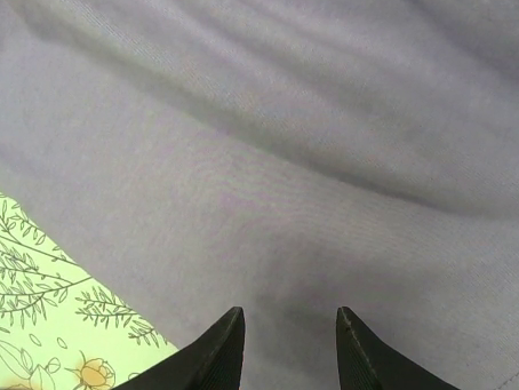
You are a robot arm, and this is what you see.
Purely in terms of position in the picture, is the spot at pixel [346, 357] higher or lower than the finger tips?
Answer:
The spot at pixel [346, 357] is lower in the picture.
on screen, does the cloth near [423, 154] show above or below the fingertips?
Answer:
The cloth near [423, 154] appears above the fingertips in the picture.
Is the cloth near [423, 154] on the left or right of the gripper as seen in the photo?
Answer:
Right.
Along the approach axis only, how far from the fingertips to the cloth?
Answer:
Close to 3.2 cm.
